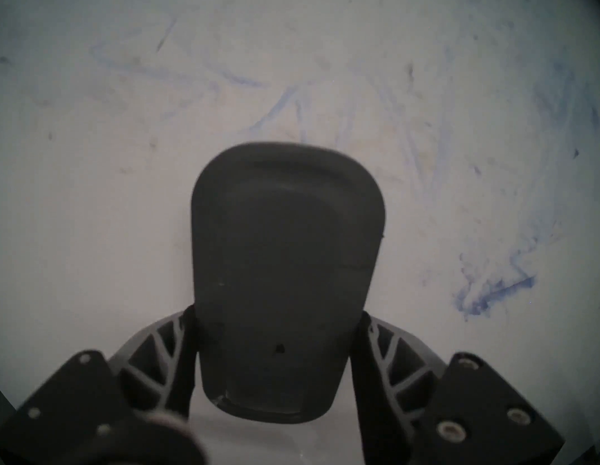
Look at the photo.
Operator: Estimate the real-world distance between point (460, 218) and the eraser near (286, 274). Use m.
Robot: 0.072 meters.
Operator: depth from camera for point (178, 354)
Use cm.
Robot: 8.0 centimeters.
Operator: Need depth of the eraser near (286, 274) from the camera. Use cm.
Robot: 8.9 centimeters.
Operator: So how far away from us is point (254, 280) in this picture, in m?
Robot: 0.090 meters.
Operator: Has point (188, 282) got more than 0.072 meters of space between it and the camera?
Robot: Yep.
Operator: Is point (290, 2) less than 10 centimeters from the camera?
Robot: Yep.
